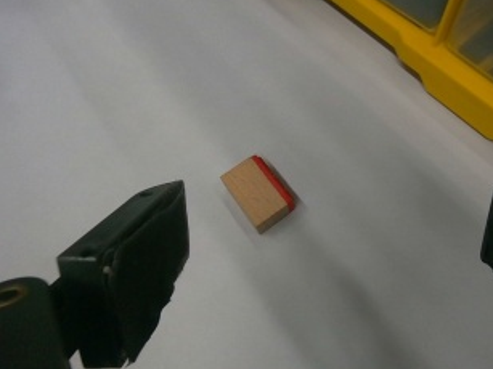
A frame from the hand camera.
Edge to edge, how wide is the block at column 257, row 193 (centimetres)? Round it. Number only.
3
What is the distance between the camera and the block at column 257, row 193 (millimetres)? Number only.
182
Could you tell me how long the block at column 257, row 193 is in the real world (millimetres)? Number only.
37
